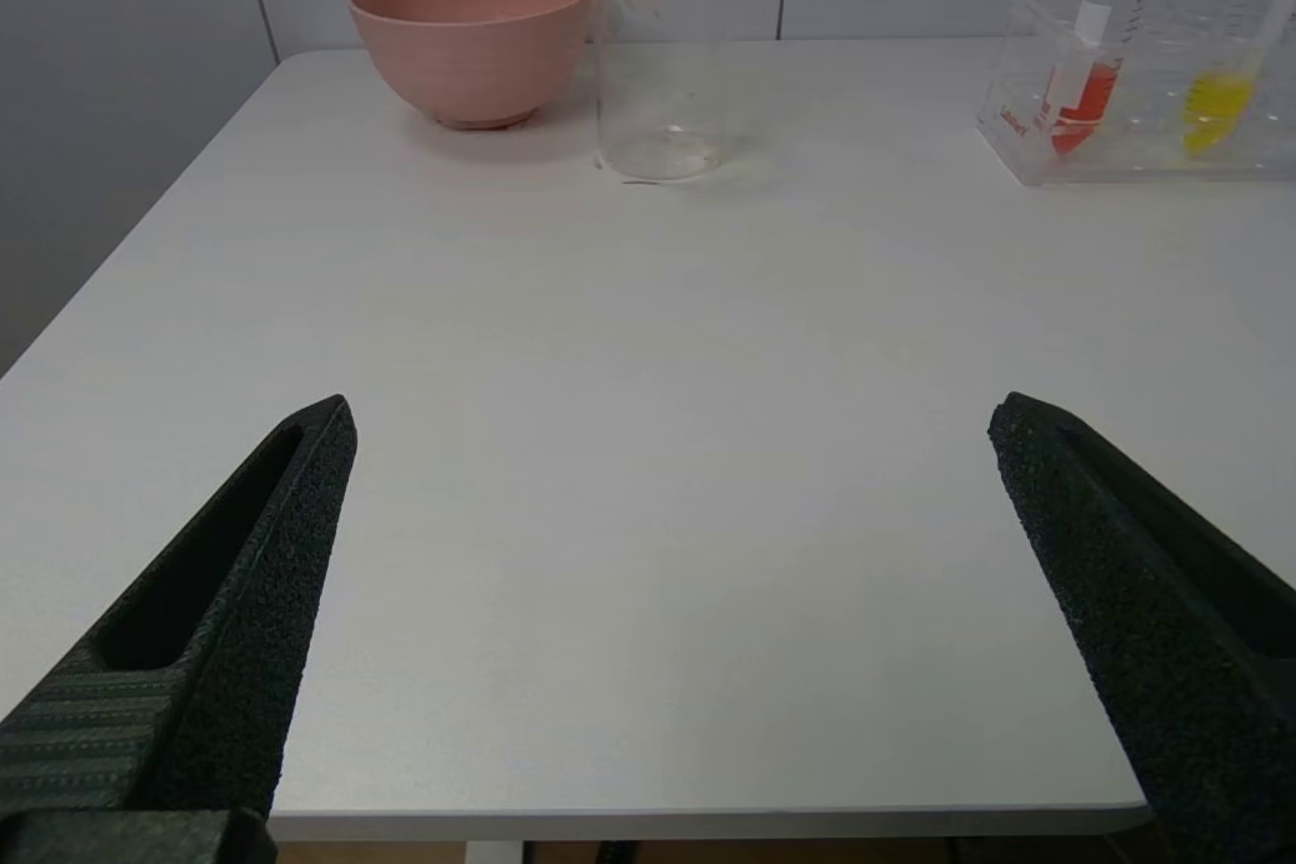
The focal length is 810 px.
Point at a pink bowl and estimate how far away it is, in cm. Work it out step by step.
Pixel: (476, 58)
Edge pixels: (375, 64), (576, 64)
Size in the image = 576 − 375 = 201 px
Actual size ≈ 12.0 cm
Depth = focal length × actual size ÷ size in the image = 810 × 12.0 ÷ 201 = 48.4 cm
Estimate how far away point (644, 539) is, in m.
0.27
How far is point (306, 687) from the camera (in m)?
0.24
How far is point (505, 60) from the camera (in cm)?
46.1
